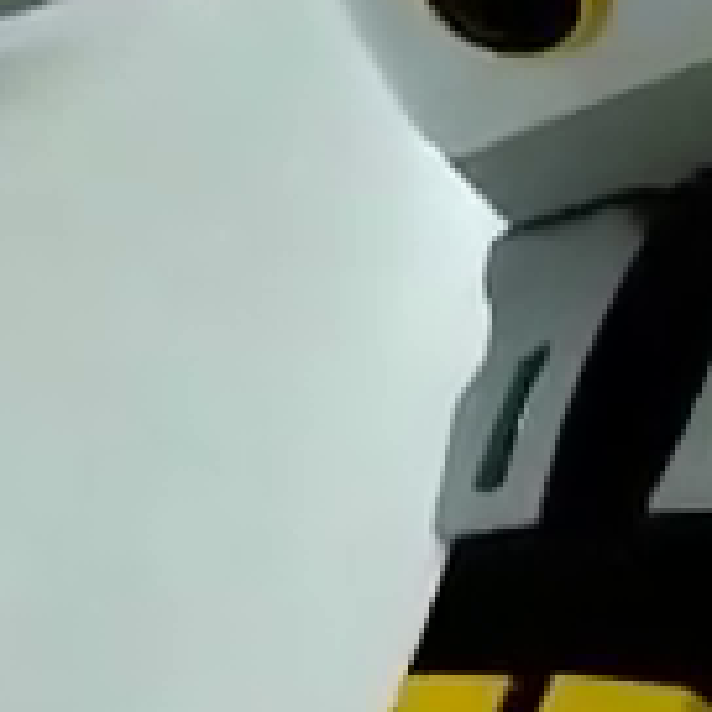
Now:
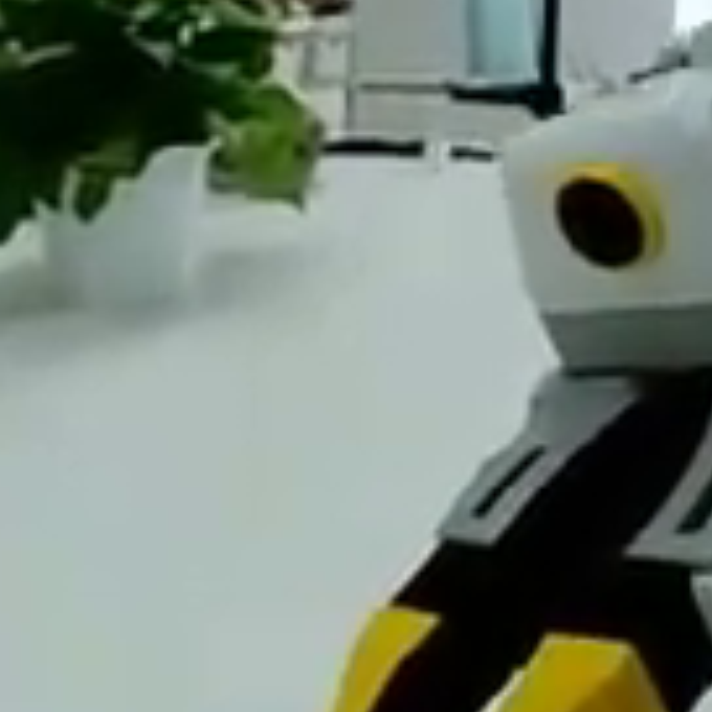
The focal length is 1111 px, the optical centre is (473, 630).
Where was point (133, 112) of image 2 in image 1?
out of view
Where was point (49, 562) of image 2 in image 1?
out of view
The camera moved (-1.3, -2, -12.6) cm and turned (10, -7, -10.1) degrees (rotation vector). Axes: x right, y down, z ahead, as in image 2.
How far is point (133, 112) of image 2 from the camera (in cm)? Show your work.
Same point in image 1: out of view, so can't triangulate
Depth by eye ≈ 73.6 cm
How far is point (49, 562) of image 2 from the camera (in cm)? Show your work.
Same point in image 1: out of view, so can't triangulate
Depth by eye ≈ 47.2 cm
